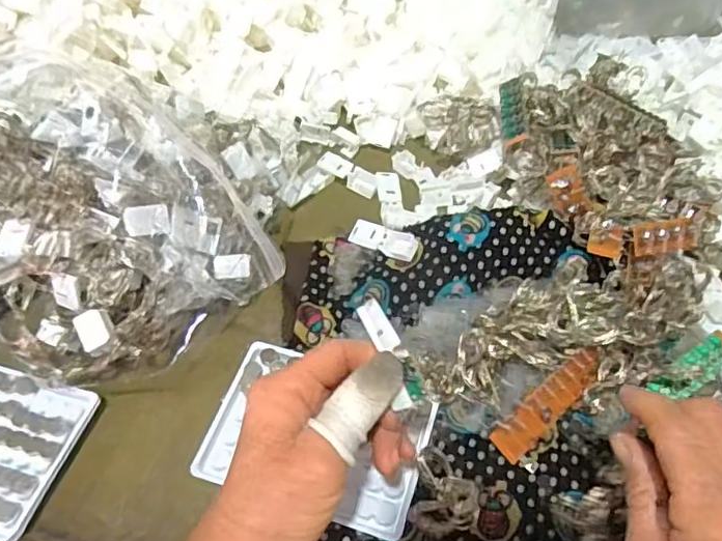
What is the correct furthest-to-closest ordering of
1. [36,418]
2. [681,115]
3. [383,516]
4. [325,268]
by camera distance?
[681,115]
[325,268]
[36,418]
[383,516]

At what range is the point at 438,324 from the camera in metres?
0.414

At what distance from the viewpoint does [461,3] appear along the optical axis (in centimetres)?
59.0

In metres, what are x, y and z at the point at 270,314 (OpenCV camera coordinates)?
(-0.066, 0.033, 0.436)

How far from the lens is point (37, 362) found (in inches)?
15.05

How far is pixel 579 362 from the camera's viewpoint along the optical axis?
0.383m

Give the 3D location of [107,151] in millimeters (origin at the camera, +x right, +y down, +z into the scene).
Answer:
(-164, -77, 390)

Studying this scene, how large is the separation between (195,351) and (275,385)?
154 mm

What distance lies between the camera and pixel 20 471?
35.4cm

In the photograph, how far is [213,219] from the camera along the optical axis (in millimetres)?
418

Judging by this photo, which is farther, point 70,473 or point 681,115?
point 681,115

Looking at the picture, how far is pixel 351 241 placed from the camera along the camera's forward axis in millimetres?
463

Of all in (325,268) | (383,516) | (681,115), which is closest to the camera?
(383,516)

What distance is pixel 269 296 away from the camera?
0.448 m

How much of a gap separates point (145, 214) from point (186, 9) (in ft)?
0.815

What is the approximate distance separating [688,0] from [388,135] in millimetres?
393

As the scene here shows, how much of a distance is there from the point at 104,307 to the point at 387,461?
0.215m

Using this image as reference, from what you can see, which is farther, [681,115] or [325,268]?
[681,115]

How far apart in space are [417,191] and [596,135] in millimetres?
146

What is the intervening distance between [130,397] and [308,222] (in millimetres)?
196

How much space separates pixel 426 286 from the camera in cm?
41.8

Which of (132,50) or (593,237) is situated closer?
(593,237)

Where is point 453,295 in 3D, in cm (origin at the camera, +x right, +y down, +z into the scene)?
(6.7, 1.8, 42.4)
